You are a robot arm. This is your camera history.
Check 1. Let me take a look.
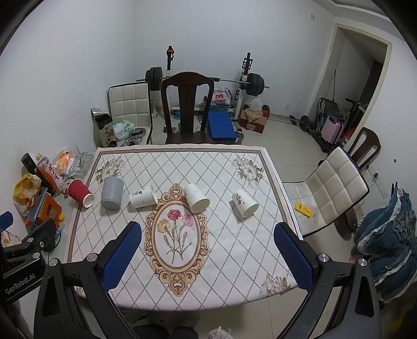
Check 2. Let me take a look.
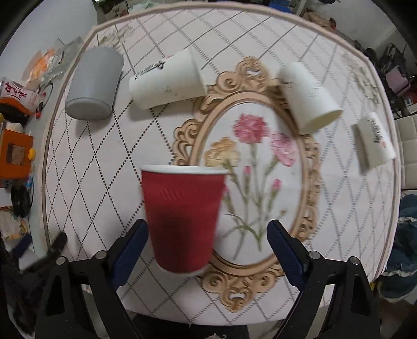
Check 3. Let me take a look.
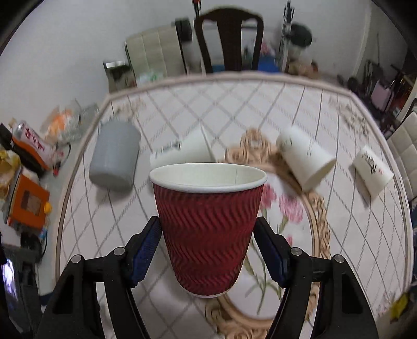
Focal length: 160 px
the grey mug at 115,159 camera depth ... 21.1 centimeters
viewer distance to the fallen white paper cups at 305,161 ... 18.8 centimeters
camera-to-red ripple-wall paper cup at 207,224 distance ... 8.3 centimeters
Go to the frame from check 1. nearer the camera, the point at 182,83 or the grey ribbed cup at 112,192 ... the grey ribbed cup at 112,192
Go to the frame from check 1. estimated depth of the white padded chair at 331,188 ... 86.5 centimeters
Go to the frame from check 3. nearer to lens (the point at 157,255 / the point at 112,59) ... the point at 157,255
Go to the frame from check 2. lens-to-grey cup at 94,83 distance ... 14.8 centimeters
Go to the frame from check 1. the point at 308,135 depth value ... 245.9 centimeters
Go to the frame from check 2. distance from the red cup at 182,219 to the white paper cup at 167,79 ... 14.6 centimeters
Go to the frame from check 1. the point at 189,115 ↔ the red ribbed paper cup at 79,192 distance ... 104.4 centimeters
